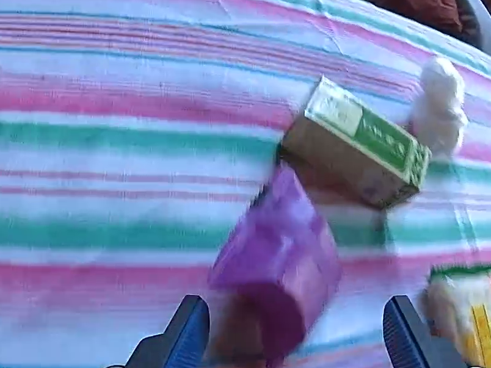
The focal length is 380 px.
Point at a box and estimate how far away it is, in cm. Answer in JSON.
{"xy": [336, 135], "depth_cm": 17.2}
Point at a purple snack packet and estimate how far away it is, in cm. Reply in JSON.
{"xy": [279, 259], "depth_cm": 12.1}
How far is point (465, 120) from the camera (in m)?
0.233
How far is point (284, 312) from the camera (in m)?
0.126
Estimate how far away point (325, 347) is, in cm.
15.4
